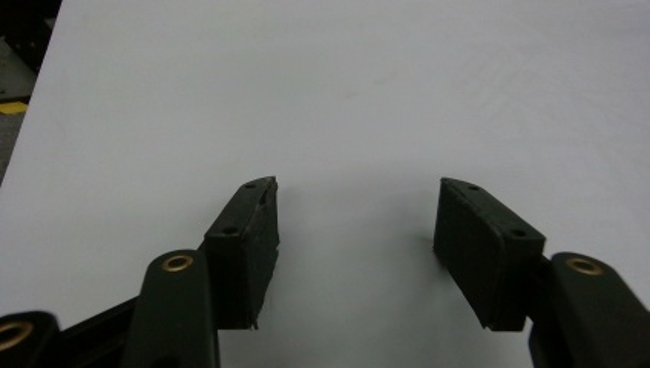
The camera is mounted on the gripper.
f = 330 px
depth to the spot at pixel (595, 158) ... 0.129 metres.
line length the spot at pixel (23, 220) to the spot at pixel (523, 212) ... 0.186 metres.
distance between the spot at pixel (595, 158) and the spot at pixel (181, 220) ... 0.160 metres.
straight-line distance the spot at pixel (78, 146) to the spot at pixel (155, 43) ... 0.068 metres.
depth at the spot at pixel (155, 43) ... 0.173 metres.
